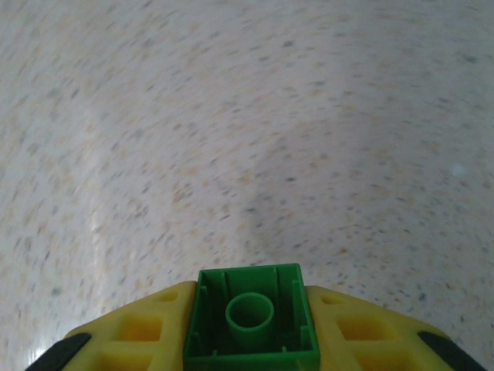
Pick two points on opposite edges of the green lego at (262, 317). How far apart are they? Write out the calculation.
True size ≈ 2.8 cm
Edges: (191, 317), (311, 317)
Apparent size = 311 − 191 = 120 px
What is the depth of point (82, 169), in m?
0.153
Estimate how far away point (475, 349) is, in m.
0.166
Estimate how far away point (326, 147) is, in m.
0.162
